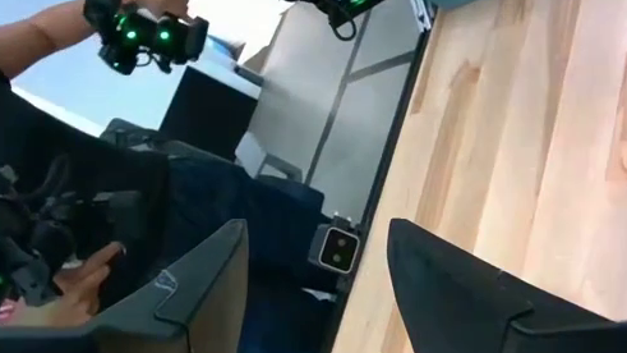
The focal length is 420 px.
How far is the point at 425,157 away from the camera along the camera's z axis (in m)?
0.464

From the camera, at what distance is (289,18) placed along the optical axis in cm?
433.5

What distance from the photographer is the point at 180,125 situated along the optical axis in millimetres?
3552

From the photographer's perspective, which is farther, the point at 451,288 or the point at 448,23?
the point at 448,23

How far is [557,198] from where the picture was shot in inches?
12.87

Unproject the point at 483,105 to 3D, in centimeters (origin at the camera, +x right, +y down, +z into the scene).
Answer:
(16.9, -7.1, 42.6)

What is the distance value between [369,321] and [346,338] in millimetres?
36

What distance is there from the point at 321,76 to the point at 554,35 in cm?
277.8

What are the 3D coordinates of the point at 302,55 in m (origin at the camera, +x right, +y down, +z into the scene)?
(-0.106, -1.050, 3.599)

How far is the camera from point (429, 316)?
86 mm

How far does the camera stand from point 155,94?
349.7 centimetres

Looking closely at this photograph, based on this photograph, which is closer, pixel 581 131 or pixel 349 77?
pixel 581 131

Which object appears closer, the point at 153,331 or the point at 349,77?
the point at 153,331

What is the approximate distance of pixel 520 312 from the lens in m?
0.064

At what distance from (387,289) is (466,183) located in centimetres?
13.1

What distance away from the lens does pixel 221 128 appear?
3.708m
